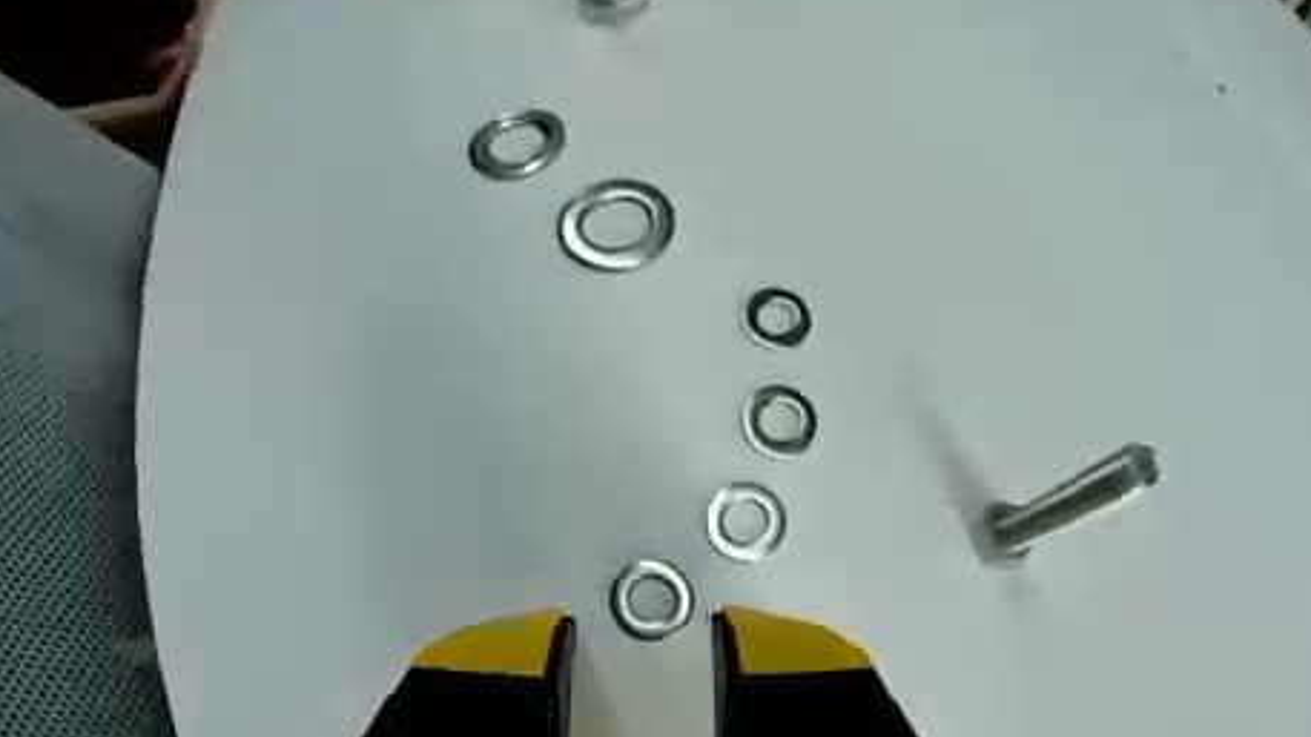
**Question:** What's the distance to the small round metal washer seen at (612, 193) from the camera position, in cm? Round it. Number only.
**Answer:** 20

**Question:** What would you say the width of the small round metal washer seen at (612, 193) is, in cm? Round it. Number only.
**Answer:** 4

